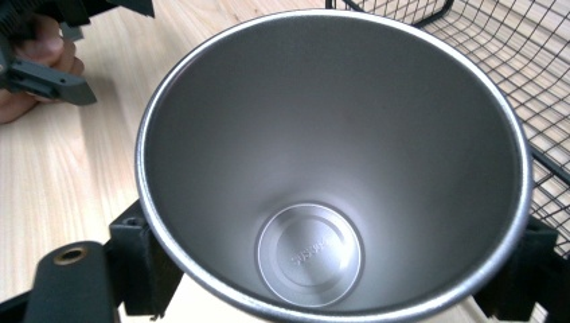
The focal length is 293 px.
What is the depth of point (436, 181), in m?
0.076
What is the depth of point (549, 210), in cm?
19.1
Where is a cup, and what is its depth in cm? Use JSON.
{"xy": [336, 155], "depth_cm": 11.2}
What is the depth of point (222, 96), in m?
0.080
